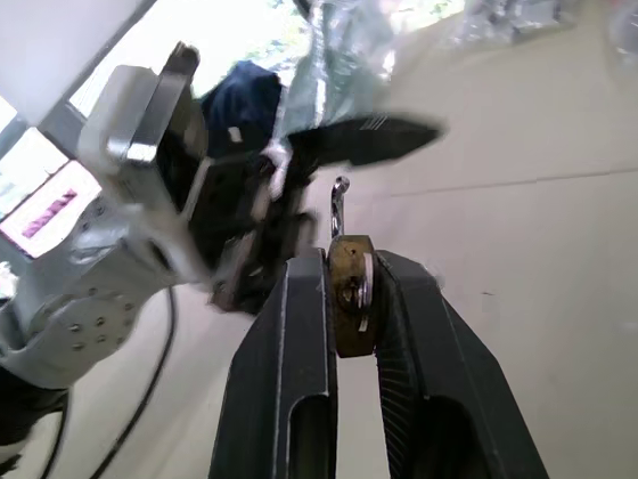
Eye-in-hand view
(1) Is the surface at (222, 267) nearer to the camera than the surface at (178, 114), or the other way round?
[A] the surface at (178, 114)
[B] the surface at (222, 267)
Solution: A
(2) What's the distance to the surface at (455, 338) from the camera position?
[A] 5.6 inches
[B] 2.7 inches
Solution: B
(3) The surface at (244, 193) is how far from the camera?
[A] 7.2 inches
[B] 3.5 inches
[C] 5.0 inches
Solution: A
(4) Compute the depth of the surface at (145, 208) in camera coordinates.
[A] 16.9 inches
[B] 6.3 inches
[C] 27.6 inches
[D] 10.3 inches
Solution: B
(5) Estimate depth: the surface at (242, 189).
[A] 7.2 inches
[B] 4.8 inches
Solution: A
